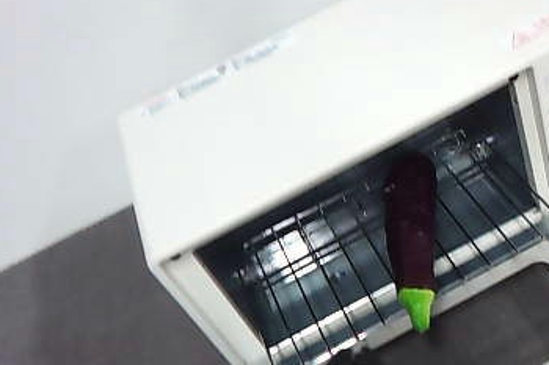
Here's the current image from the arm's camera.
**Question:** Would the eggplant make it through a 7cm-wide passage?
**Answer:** yes

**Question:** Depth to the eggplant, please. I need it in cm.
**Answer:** 55.1cm

